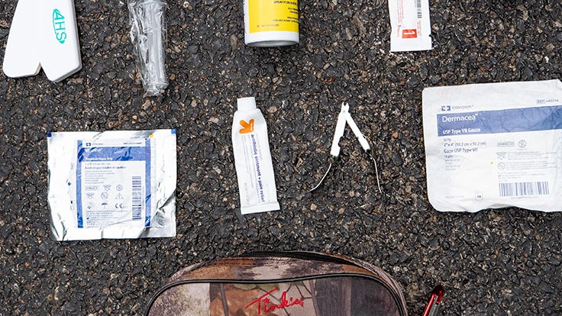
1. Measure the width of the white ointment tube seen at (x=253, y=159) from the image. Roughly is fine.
About 4 cm, judging by the image.
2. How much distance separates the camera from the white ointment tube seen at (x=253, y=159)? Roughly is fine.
Around 63 cm.
